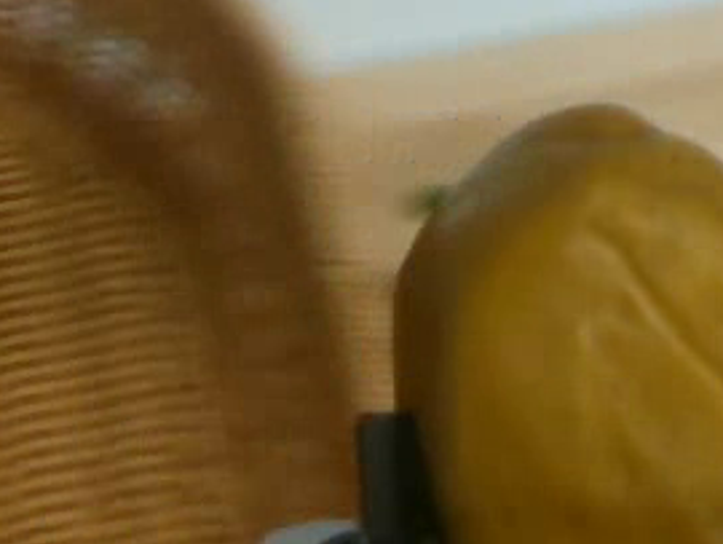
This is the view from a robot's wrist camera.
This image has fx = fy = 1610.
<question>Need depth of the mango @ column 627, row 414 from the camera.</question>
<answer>14.6 cm</answer>
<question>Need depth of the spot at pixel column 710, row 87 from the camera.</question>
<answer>46.2 cm</answer>
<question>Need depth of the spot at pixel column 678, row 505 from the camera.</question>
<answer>14.4 cm</answer>
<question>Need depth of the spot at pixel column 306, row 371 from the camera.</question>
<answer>39.8 cm</answer>
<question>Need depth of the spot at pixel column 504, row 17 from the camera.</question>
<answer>47.4 cm</answer>
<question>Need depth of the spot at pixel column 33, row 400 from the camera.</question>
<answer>43.0 cm</answer>
